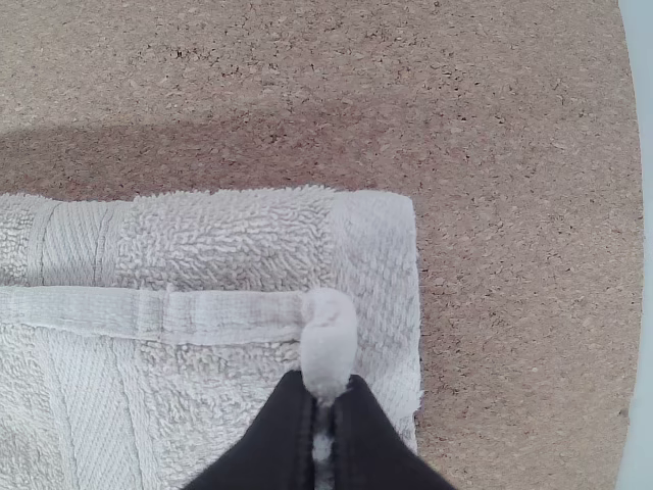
Question: distance camera the point at 579,69
A: 13.9 cm
B: 24.6 cm
Answer: A

Question: I need to know: is the point at 134,80 nearer the camera than the point at 248,432 is?
A: No
B: Yes
Answer: A

Question: Could you estimate how far the point at 250,50 is from the camera?
A: 24.1 cm
B: 13.7 cm
Answer: B

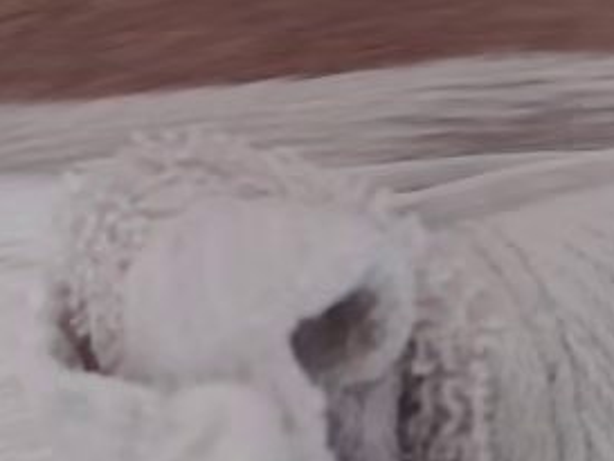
Question: distance camera the point at 581,457
A: 2.5 cm
B: 5.3 cm
C: 1.2 cm
D: 11.2 cm
Answer: D

Question: Could you estimate how far the point at 473,455 is from the camera?
A: 10.9 cm
B: 5.5 cm
Answer: A

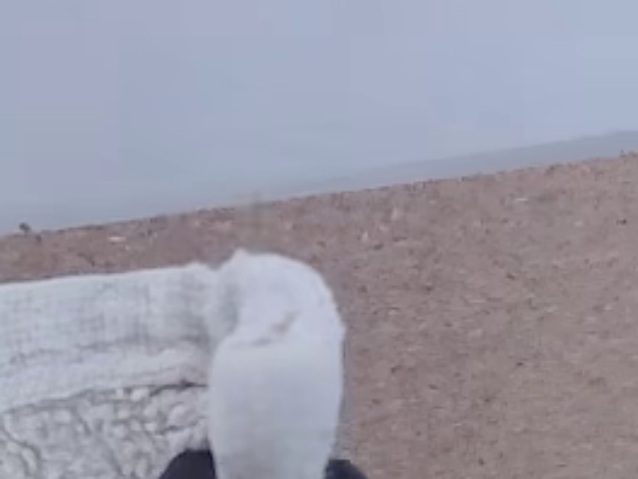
Question: distance camera the point at 433,124
A: 42.8 cm
B: 22.3 cm
C: 82.0 cm
D: 157.3 cm
Answer: B

Question: Could you estimate how far the point at 395,143 is from the camera?
A: 13.7 cm
B: 22.3 cm
Answer: B

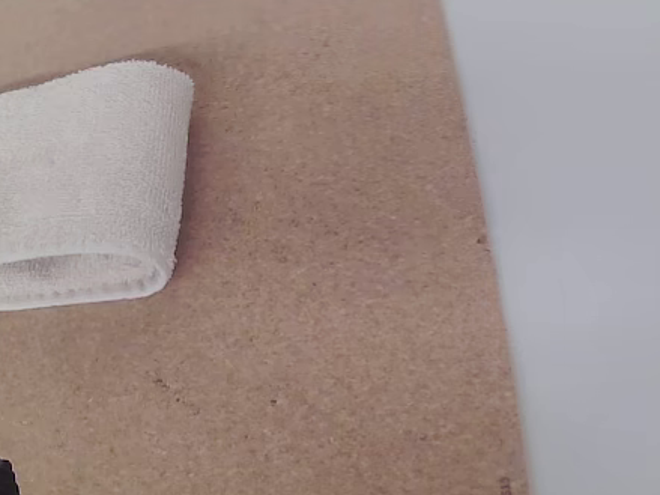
Question: distance camera the point at 175,303
A: 14.9 cm
B: 32.1 cm
C: 21.9 cm
D: 10.1 cm
Answer: B

Question: Could you estimate how far the point at 477,471 is from the camera?
A: 15.2 cm
B: 26.6 cm
Answer: B

